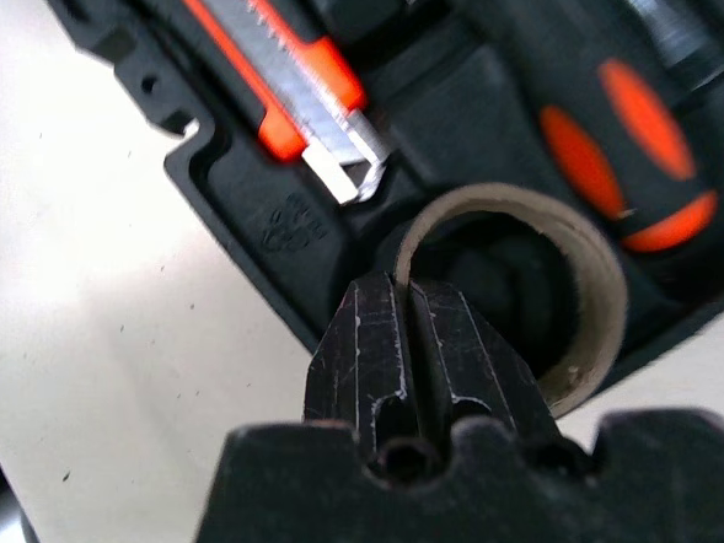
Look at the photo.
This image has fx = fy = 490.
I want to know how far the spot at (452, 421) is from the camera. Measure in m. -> 0.063m
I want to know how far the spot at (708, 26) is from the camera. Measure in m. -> 0.118m
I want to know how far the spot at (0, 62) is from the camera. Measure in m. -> 0.156m
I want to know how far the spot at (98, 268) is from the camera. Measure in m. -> 0.150m
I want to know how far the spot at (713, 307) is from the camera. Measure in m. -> 0.103m
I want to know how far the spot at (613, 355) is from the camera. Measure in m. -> 0.106m
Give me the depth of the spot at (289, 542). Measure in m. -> 0.047m
